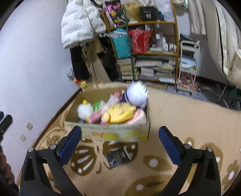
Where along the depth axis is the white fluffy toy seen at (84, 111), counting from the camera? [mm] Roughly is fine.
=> Around 305 mm.
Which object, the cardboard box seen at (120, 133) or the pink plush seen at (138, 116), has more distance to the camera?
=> The pink plush.
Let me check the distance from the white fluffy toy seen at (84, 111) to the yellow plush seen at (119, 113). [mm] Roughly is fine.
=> Around 142 mm.
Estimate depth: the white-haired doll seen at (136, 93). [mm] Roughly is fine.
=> Around 249 mm.
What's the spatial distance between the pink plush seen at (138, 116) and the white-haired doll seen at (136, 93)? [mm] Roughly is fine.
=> Around 68 mm.
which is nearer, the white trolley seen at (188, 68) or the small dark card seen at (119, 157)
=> The small dark card.
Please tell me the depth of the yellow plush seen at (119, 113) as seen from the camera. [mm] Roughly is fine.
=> Around 232 mm.
